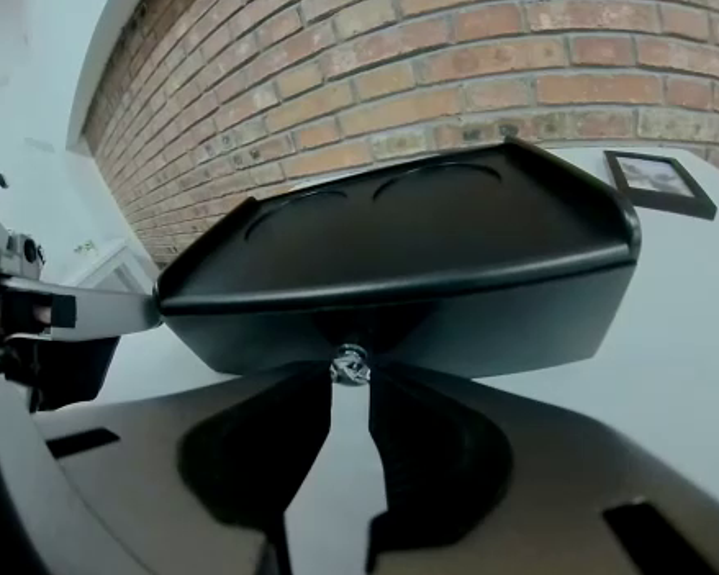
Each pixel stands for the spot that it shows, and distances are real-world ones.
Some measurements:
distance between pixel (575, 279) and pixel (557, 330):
1.1 inches
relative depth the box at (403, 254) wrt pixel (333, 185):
-3.0 inches
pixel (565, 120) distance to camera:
10.4 inches
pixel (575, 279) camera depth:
3.5 inches
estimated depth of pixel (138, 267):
56.9 inches
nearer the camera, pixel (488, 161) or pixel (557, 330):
pixel (557, 330)
